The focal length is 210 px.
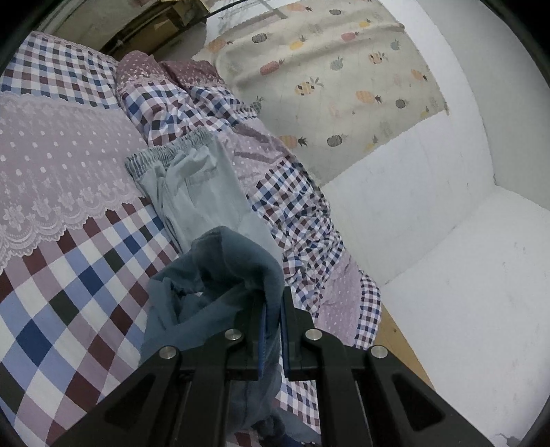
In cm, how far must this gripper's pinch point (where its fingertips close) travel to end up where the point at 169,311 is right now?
14.3

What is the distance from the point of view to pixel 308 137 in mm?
1089

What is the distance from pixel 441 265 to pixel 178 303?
1.846m

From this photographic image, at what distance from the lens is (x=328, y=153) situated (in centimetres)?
113.3

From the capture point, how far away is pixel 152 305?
21.3 centimetres

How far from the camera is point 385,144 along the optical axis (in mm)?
1122

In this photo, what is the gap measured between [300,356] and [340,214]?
1317 mm

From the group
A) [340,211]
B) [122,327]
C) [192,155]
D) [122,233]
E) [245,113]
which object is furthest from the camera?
[340,211]

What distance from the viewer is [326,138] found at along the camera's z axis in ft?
3.599

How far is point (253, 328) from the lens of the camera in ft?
0.254

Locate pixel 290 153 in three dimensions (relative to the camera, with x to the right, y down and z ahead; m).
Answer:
(0.077, -0.345, 0.811)

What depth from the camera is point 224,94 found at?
67.6cm

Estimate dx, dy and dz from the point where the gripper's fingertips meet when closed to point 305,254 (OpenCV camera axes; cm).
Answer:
(13.7, 2.7, 71.1)

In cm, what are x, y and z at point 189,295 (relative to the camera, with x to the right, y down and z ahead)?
(-9.7, 6.7, 23.2)

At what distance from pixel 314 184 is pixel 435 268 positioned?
130.5cm

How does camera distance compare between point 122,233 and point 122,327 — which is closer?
point 122,327

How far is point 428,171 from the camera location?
1206 mm

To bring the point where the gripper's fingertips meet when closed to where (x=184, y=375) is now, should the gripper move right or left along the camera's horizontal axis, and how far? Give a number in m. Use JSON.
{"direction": "left", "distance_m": 0.030}

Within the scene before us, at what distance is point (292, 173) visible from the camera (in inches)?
31.61

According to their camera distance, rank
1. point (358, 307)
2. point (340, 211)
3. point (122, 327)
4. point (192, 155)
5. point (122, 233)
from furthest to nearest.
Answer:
point (340, 211)
point (358, 307)
point (192, 155)
point (122, 233)
point (122, 327)

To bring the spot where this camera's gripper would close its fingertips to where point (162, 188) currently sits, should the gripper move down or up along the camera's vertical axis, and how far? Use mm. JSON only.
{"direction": "up", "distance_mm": 123}

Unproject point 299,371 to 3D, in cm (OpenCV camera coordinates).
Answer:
(0.9, 4.5, 6.1)

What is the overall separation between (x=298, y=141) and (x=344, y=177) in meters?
0.356

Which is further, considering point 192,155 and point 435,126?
point 435,126

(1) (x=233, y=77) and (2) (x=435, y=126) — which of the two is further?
(2) (x=435, y=126)

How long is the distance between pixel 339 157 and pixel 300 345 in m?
1.260

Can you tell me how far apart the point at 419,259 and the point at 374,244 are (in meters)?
0.565
